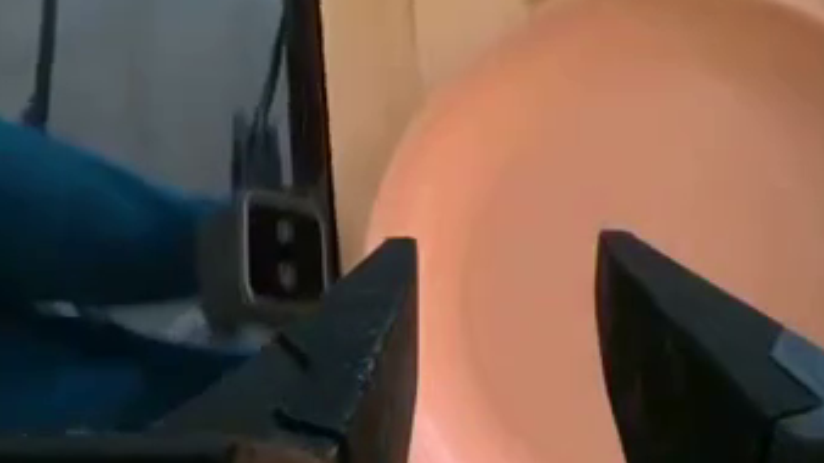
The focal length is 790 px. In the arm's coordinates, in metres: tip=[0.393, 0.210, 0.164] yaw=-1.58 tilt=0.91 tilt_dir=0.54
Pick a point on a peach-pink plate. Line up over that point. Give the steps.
Peach-pink plate: at (686, 115)
Spot straight below the gripper: (776, 367)
Gap right in the image ≈ -0.017 m
Gap up in the image ≈ 0.085 m
Image right, in the arm's axes = (cos(yaw), sin(yaw)) = (cos(-1.58), sin(-1.58)) = (-0.009, -1.000)
Image up, in the arm's axes = (-sin(yaw), cos(yaw)) = (1.000, -0.009)
Move = gap right · image right + gap up · image up = -0.017 · (-0.009, -1.000) + 0.085 · (1.000, -0.009) = (0.085, 0.016) m
Target = tip + move = (0.393, 0.210) + (0.085, 0.016) = (0.478, 0.226) m
Length of the move = √(0.085² + 0.016²) = 0.086 m
Already lined up (within 0.02 m)? 0.086 ≥ 0.02, so no
